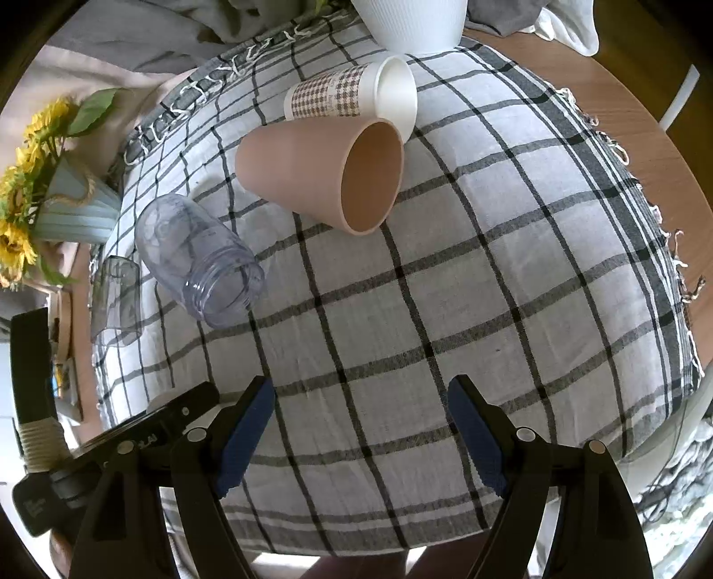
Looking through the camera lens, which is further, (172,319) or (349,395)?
(172,319)

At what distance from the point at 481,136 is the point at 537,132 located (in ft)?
0.18

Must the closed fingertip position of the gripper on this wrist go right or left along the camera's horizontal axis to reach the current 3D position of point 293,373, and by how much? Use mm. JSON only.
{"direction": "left", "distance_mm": 47}

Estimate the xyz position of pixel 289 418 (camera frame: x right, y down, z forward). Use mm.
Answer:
(-50, 79, 178)

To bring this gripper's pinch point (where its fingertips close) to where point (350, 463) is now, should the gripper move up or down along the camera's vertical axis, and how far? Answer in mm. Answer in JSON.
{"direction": "down", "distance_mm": 68}

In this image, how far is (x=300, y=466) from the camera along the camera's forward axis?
0.17 m

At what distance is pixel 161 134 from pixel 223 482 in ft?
1.67

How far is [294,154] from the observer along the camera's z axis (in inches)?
5.31

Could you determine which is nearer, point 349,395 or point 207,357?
point 349,395

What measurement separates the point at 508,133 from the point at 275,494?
0.34 meters

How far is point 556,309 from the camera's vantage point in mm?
142

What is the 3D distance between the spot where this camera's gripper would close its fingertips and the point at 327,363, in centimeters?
5.3

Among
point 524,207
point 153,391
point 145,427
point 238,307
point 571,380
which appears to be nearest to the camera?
point 145,427

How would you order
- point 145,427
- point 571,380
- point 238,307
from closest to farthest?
1. point 145,427
2. point 571,380
3. point 238,307

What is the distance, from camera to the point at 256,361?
7.54 inches

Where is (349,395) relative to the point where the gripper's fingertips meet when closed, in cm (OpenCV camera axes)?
(-0.8, 2.0, 4.1)

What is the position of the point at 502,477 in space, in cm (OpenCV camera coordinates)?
(4.1, 4.9, 6.0)

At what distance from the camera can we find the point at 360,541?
0.489ft

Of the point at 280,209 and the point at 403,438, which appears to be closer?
the point at 403,438

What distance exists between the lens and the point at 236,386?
0.634 feet

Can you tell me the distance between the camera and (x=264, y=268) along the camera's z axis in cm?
20.1

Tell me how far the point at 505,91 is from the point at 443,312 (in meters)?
0.22

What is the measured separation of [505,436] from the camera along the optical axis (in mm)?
70

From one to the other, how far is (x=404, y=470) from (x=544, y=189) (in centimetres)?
21.8

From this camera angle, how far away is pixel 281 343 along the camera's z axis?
188 millimetres

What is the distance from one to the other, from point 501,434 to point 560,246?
142 mm

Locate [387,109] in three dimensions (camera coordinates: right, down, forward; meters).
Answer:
(0.019, -0.135, 0.153)
